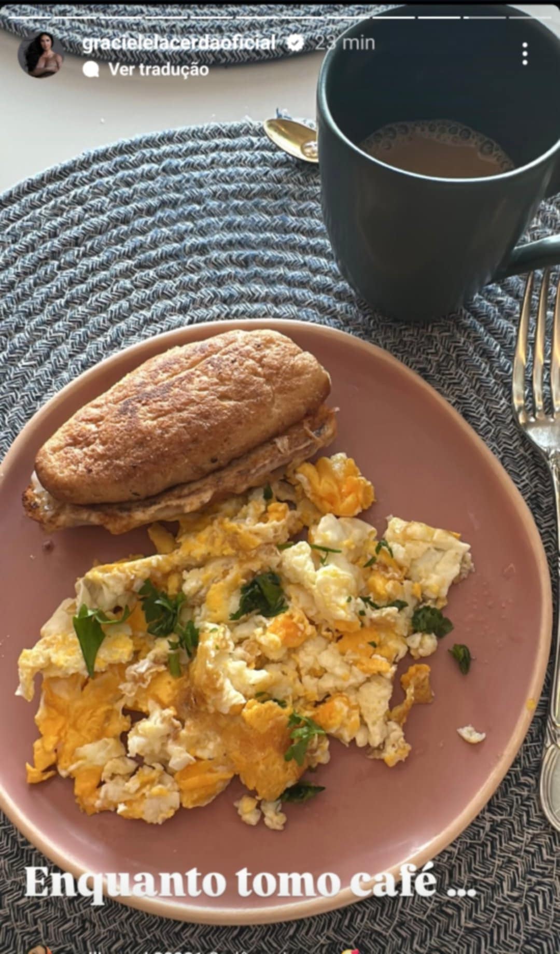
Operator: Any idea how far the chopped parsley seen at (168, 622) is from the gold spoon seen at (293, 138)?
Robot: 0.236 m
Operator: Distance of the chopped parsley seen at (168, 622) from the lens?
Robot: 0.438 m
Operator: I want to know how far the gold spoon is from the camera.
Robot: 0.531 m
